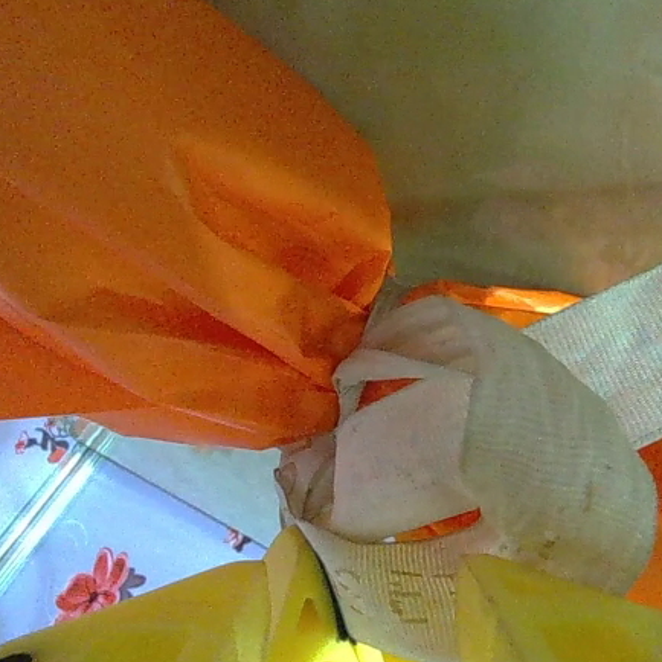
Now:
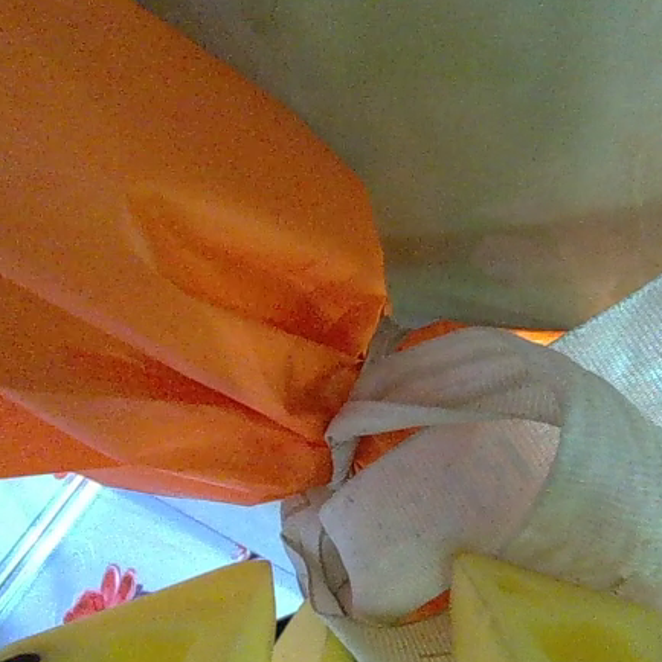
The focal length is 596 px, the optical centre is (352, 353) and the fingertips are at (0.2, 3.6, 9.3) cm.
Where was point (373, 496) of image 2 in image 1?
[374, 431]
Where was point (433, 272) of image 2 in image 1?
[436, 234]
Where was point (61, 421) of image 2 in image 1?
[96, 359]
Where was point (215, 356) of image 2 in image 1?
[240, 299]
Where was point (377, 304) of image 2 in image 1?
[383, 260]
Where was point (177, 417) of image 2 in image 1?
[201, 357]
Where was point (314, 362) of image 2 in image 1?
[326, 311]
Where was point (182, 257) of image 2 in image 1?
[215, 204]
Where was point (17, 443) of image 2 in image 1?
[48, 382]
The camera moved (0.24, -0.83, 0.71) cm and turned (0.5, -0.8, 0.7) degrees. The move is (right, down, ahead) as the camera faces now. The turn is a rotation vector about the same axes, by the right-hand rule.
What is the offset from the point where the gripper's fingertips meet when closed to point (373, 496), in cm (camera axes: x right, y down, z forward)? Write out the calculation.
Same point in image 1: (374, 431)
Lens distortion: small
With the camera's turn undone = (374, 431) rotated by (-0.5, 0.8, -0.7) degrees = (383, 436)
Shift in y = 436 - 496 = -60 px
Pixels from centre = 436 - 353 = 83 px
Depth = (focal length × move down - pixels from centre × move ahead) / shift = (596 × (-0.83) - 83 × 0.71) / (-60) = (-494.68 - 58.93) / (-60) = -553.61 / (-60) = 9.2 cm
Right of the camera = (x - centre x) × depth / focal length = (373 - 352) × 9.2 / 596 = 0.3 cm
Down from the camera = (y - centre y) × depth / focal length = (496 - 353) × 9.2 / 596 = 2.2 cm
From the fingertips = (right, down, depth) - fingertips = (0.3, 2.2, 9.2) - (0.2, 3.6, 9.3) = (0.1, -1.4, -0.1) cm
If I closed now, would that point be between the fingertips? maybe
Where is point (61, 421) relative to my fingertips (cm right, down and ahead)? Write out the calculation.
Same point in image 1: (96, 359)
Lens distortion: small
With the camera's turn undone = (96, 359) rotated by (-0.5, 0.8, -0.7) degrees = (106, 367)
Shift in y = 367 - 421 = -54 px
Pixels from centre = 367 - 353 = 14 px
Depth = (focal length × move down - pixels from centre × move ahead) / shift = (596 × (-0.83) - 14 × 0.71) / (-54) = (-494.68 - 9.94) / (-54) = -504.62 / (-54) = 9.3 cm
Right of the camera = (x - centre x) × depth / focal length = (61 - 352) × 9.3 / 596 = -4.5 cm
Down from the camera = (y - centre y) × depth / focal length = (421 - 353) × 9.3 / 596 = 1.1 cm
From the fingertips = (right, down, depth) - fingertips = (-4.5, 1.1, 9.3) - (0.2, 3.6, 9.3) = (-4.7, -2.5, 0.0) cm
If I closed now, would that point be between the fingertips? no
